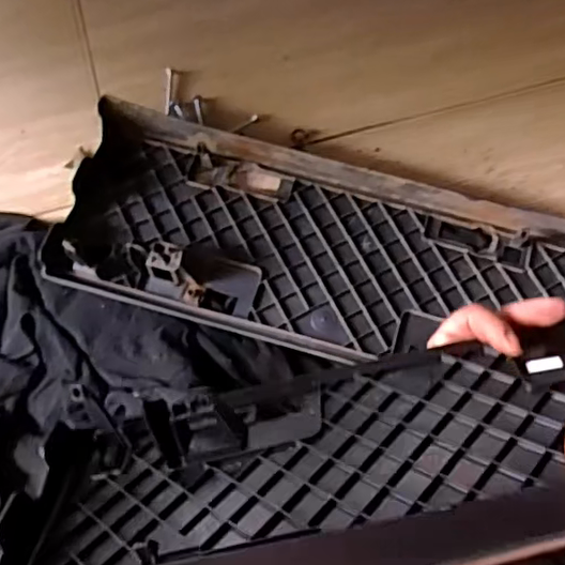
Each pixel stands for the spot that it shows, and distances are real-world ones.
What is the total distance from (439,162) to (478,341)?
22.1cm

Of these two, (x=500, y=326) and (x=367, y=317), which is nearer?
(x=500, y=326)

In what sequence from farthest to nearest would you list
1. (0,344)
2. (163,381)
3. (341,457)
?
1. (0,344)
2. (163,381)
3. (341,457)

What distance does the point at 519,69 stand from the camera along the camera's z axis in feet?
1.818

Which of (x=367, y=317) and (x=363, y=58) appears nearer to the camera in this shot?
(x=367, y=317)

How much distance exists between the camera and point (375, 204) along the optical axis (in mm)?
542

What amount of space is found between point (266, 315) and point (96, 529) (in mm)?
210

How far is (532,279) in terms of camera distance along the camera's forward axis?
0.509 metres

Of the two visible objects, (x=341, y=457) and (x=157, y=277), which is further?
(x=157, y=277)

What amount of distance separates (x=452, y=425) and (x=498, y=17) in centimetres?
40.5

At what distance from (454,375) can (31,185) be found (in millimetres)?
409

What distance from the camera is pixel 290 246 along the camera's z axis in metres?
0.536

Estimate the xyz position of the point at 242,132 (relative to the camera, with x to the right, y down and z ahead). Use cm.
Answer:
(-3.4, -13.4, 57.0)

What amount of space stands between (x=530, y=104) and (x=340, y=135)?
0.572 ft

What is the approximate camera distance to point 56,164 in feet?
1.942

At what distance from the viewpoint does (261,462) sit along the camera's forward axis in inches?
14.38

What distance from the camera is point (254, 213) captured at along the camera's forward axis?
21.63 inches

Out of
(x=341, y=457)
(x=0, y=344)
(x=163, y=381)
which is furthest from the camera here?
(x=0, y=344)

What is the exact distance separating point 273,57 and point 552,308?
0.355 metres

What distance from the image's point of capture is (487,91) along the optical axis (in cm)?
55.6

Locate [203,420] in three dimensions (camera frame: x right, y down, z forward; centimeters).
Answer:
(-5.1, 9.1, 42.8)

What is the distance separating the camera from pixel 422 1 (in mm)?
584

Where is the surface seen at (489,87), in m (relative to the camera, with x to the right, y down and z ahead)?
(0.188, -0.178, 0.556)
